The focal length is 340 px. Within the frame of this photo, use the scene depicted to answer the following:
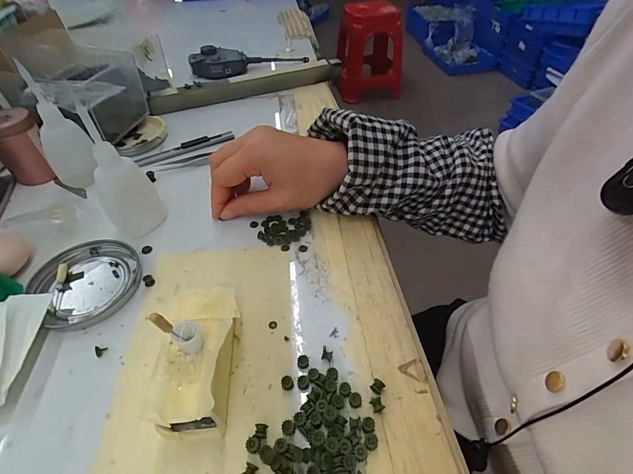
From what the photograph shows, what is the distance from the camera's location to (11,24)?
0.47 meters

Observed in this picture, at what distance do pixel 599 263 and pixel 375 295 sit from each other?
13.3 centimetres

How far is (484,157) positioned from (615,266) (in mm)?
199

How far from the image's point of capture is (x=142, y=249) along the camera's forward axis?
0.941ft

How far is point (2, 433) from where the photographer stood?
0.19 meters

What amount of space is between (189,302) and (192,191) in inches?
6.38

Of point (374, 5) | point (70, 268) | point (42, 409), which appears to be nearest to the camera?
point (42, 409)

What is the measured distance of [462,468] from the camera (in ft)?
0.59

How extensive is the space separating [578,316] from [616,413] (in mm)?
45

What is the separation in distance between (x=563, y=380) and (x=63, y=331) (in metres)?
0.31

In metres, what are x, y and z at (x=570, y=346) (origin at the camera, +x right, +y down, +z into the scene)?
(0.131, 0.057, 0.174)

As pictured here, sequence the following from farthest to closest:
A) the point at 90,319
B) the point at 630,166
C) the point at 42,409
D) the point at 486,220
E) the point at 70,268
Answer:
the point at 486,220
the point at 70,268
the point at 90,319
the point at 42,409
the point at 630,166

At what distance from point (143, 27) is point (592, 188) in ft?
3.70

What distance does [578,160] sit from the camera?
199 mm

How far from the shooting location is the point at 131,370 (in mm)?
218

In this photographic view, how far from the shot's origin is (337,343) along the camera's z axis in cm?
22.9

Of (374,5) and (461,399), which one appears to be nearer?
(461,399)

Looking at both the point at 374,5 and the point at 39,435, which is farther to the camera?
the point at 374,5

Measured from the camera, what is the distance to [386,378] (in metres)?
0.21

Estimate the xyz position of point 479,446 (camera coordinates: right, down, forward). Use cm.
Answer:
(11.7, 15.1, 24.2)

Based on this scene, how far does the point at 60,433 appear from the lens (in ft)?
0.64

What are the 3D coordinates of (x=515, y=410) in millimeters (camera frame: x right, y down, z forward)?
(117, 103, 199)
